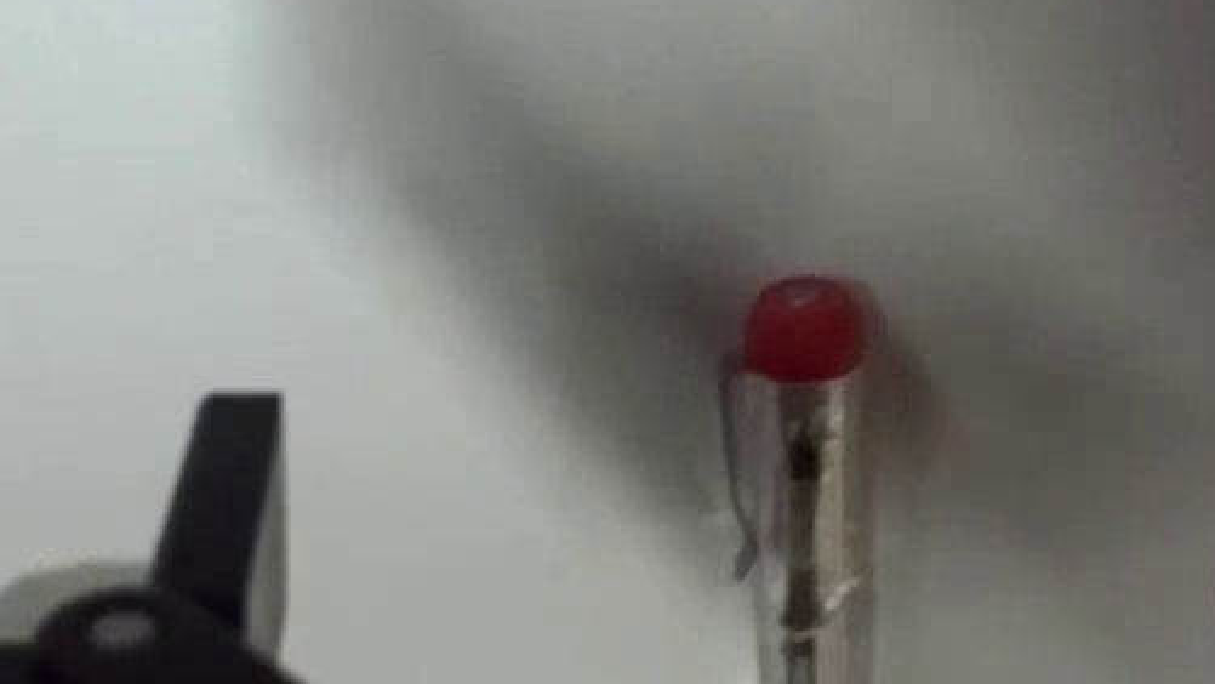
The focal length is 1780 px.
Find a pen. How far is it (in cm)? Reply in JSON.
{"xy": [816, 549], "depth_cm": 24.8}
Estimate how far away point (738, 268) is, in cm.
24.2
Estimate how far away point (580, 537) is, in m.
0.26
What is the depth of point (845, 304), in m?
0.24
